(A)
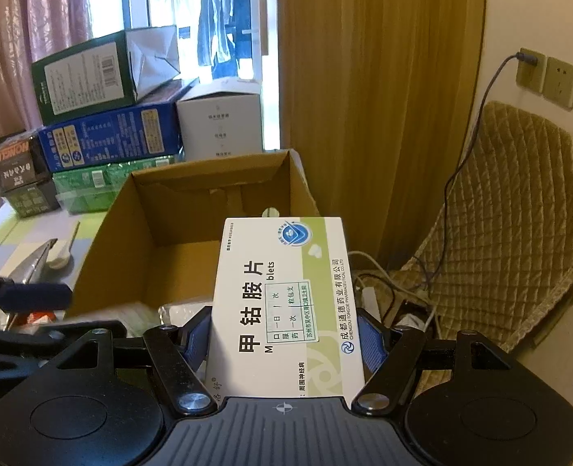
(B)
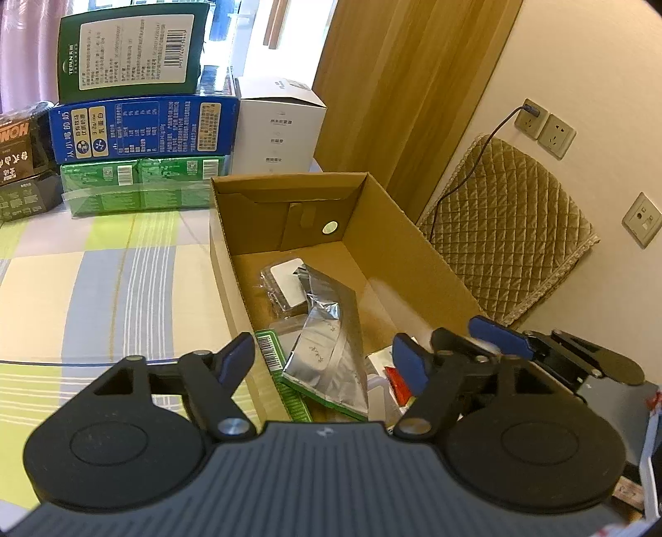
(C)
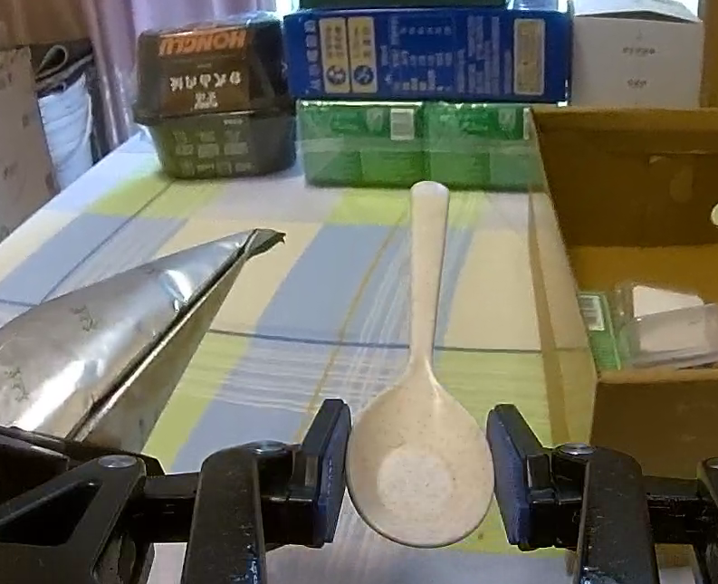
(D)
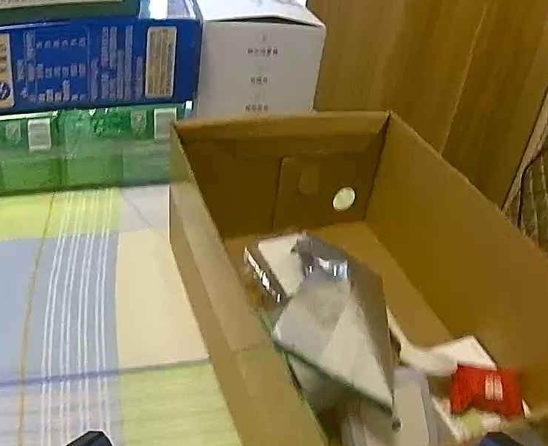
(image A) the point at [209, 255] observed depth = 419 mm
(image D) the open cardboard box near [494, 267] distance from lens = 406 mm
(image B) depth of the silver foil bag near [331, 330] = 258 mm
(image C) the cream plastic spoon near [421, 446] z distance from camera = 139 mm
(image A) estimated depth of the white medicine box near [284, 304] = 133 mm
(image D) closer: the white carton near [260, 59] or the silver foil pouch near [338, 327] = the silver foil pouch
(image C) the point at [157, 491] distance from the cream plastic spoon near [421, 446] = 64 mm
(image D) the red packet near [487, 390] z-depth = 355 mm
